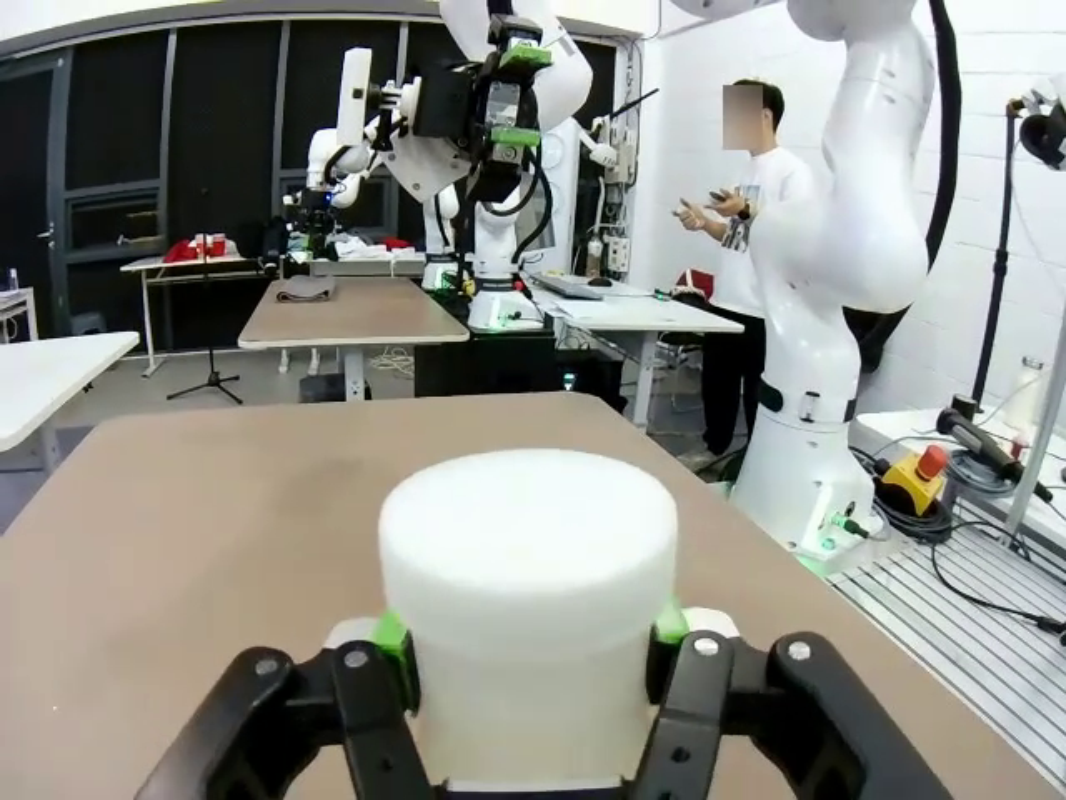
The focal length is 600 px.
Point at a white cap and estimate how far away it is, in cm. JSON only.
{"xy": [527, 554], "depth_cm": 10.6}
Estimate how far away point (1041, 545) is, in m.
0.60
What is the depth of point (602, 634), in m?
0.10
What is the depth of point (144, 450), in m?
0.50
